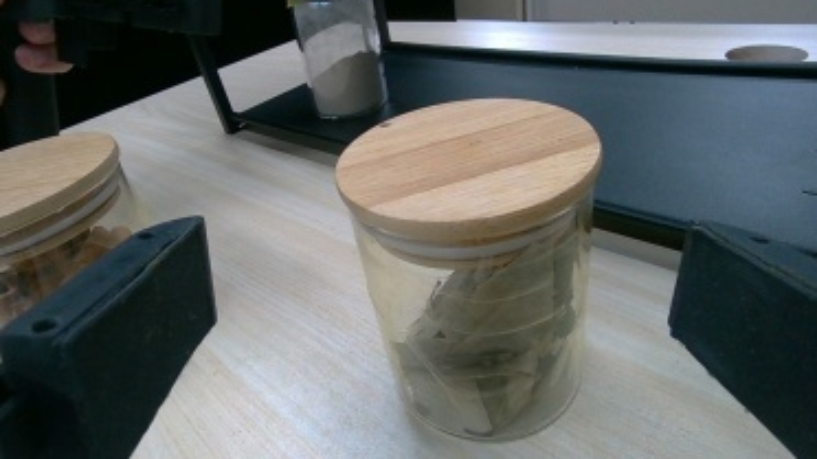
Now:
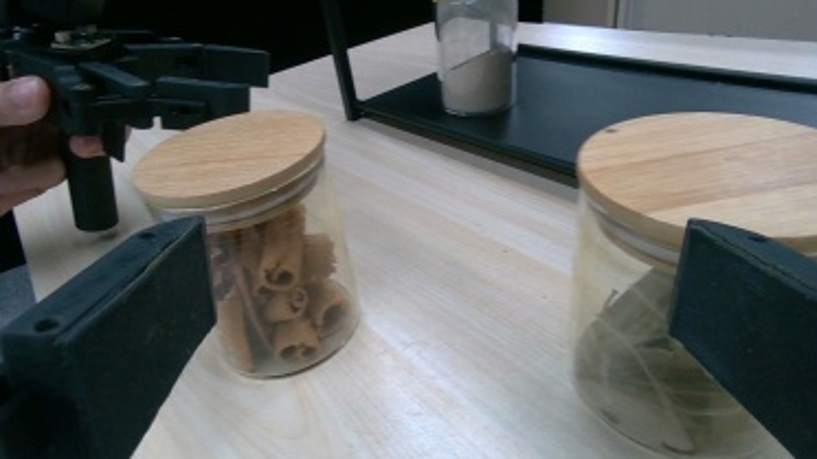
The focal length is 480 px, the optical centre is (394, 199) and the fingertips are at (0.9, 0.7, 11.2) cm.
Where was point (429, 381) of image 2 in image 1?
[255, 395]
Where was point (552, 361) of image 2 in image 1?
[378, 359]
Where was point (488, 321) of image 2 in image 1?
[325, 326]
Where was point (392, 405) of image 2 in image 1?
[213, 426]
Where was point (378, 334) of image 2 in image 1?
[214, 353]
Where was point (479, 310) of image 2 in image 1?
[323, 315]
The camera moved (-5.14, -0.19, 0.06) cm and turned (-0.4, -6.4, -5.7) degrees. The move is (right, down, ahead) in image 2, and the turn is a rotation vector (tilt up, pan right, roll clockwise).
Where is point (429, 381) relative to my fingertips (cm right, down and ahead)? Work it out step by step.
Same point in image 1: (255, 395)
Lens distortion: small
With the camera's turn undone = (255, 395) rotated by (0.4, 6.4, 5.7) degrees = (294, 374)
Shift in x = 294 - 429 = -135 px
Pixels from centre = 294 - 394 = -100 px
Depth = (focal length × move right - pixels from centre × move ahead) / shift = (480 × (-5.14) - (-100) × 0.06) / (-135) = (-2467.2 - (-6)) / (-135) = -2461.2 / (-135) = 18.2 cm
Right of the camera = (x - centre x) × depth / focal length = (429 - 394) × 18.2 / 480 = 1.3 cm
Down from the camera = (y - centre y) × depth / focal length = (381 - 199) × 18.2 / 480 = 6.9 cm
From the fingertips = (right, down, depth) - fingertips = (1.3, 6.9, 18.2) - (0.9, 0.7, 11.2) = (0.4, 6.2, 7.0) cm
Between the fingers? no
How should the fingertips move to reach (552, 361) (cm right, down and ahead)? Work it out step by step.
Same point in image 1: (378, 359)
Lens distortion: small
With the camera's turn undone = (378, 359) rotated by (0.4, 6.4, 5.7) degrees = (416, 356)
Shift in x = 416 - 552 = -136 px
Pixels from centre = 416 - 394 = 22 px
Depth = (focal length × move right - pixels from centre × move ahead) / shift = (480 × (-5.14) - 22 × 0.06) / (-136) = (-2467.2 - 1.32) / (-136) = -2468.52 / (-136) = 18.2 cm
Right of the camera = (x - centre x) × depth / focal length = (552 - 394) × 18.2 / 480 = 6.0 cm
Down from the camera = (y - centre y) × depth / focal length = (361 - 199) × 18.2 / 480 = 6.1 cm
From the fingertips = (right, down, depth) - fingertips = (6.0, 6.1, 18.2) - (0.9, 0.7, 11.2) = (5.1, 5.4, 7.0) cm
Between the fingers? no
